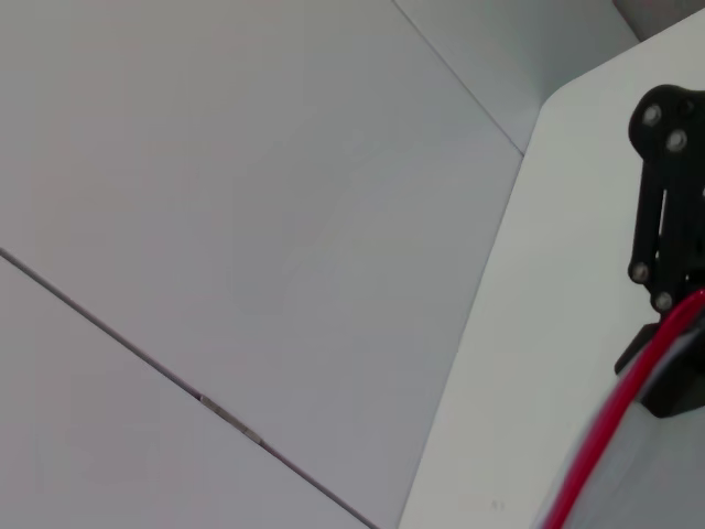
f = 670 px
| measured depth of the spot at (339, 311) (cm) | 45.8 |
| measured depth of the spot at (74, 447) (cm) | 33.2 |
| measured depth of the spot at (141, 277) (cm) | 37.5 |
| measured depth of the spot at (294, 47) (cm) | 49.2 |
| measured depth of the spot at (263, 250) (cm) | 43.1 |
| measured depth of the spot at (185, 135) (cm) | 41.6 |
